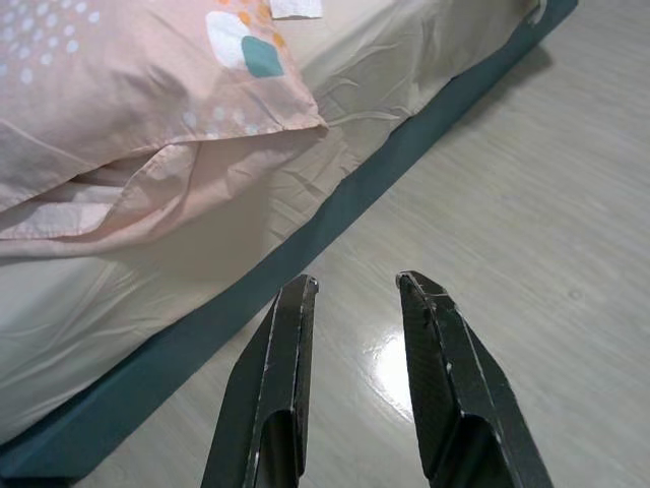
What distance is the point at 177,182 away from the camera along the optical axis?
0.484 metres

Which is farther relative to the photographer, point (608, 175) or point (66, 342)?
point (608, 175)

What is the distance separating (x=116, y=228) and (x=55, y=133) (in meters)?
0.122

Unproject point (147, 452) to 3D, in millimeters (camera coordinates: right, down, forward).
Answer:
(-342, 395, 783)

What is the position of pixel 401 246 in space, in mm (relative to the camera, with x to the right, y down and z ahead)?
(165, 4, 936)

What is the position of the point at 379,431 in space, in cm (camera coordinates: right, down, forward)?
(9.3, 34.1, 75.5)

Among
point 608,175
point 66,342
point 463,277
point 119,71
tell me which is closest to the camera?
point 119,71

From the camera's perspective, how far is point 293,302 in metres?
0.093

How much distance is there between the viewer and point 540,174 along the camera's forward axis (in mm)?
1012

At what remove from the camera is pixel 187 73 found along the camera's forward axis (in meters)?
0.458

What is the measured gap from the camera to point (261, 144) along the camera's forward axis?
495 mm

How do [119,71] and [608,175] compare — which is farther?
[608,175]

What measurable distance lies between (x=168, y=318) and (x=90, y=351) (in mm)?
110

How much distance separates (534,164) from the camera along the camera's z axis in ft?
3.373

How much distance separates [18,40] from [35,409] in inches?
18.62

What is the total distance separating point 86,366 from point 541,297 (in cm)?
83.8

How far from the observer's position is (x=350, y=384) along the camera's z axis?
2.609 feet

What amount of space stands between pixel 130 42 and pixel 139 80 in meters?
0.050

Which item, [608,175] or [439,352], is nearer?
[439,352]

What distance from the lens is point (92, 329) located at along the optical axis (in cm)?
54.0

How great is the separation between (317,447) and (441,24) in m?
0.795

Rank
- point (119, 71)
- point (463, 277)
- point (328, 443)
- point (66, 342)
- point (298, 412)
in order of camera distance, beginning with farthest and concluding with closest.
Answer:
1. point (463, 277)
2. point (328, 443)
3. point (66, 342)
4. point (119, 71)
5. point (298, 412)

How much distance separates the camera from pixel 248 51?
48.4cm
